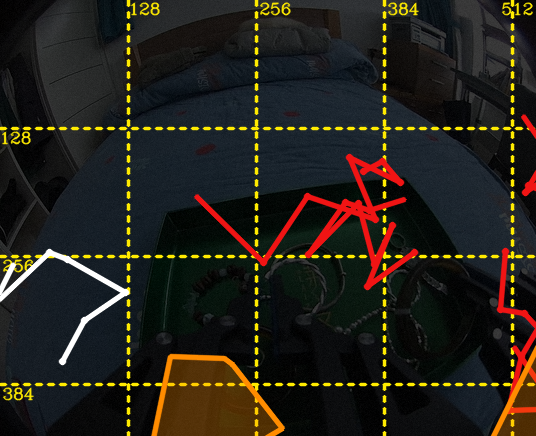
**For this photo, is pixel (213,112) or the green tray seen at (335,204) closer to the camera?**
The green tray seen at (335,204) sits closer.

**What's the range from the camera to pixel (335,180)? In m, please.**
It's roughly 0.280 m from the lens.

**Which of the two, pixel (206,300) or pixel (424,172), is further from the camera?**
Pixel (424,172) is farther.

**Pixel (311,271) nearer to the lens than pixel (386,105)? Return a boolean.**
true

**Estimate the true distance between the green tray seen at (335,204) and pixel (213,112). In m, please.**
I get 0.534 m.

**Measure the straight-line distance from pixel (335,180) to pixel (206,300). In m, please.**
0.230 m or so.

